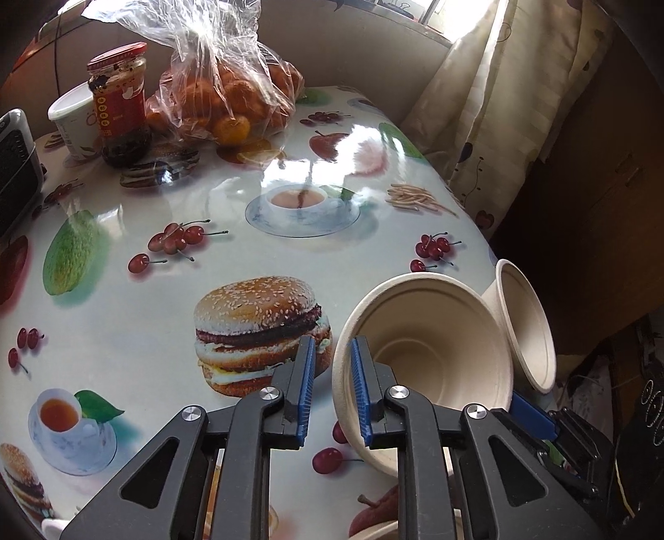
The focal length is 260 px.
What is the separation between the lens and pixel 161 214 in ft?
0.598

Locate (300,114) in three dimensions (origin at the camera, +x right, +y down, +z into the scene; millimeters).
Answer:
(-45, -245, 323)

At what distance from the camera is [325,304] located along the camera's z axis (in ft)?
0.623

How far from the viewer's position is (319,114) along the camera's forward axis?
333 millimetres

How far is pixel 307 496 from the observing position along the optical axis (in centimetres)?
12.0

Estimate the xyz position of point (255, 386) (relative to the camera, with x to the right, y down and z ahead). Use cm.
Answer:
(-4.8, 6.8, 14.8)

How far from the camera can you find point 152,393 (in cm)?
12.2

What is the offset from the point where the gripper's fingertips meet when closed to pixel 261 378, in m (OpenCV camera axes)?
(-0.044, 0.029, 0.021)

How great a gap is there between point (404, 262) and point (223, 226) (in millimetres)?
164

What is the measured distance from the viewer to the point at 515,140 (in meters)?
0.319

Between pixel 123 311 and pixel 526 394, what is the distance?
304 mm

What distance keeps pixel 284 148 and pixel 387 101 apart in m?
0.407

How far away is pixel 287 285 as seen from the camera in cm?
18.8

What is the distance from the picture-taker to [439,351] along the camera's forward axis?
0.176 meters

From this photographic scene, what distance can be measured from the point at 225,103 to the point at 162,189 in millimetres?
109

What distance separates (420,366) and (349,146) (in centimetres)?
27.4

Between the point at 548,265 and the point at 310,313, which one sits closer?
the point at 310,313

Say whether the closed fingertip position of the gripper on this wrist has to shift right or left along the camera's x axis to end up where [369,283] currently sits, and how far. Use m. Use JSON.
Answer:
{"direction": "right", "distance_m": 0.033}

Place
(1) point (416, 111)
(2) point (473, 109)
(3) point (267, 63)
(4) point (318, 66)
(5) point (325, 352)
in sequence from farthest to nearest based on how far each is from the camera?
(1) point (416, 111) > (4) point (318, 66) > (2) point (473, 109) > (3) point (267, 63) > (5) point (325, 352)

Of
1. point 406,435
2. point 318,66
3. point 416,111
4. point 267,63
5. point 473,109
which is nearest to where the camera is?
point 406,435

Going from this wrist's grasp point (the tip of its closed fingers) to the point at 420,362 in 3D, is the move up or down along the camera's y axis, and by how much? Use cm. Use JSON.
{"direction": "down", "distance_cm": 2.8}

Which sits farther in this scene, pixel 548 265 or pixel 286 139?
pixel 548 265

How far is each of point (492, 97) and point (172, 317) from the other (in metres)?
0.532

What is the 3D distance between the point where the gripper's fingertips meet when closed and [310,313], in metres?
0.055

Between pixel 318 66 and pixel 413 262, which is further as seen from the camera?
pixel 318 66

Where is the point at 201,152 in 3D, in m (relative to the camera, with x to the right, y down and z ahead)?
(-0.141, -0.138, 0.229)

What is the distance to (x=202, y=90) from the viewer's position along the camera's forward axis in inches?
7.49
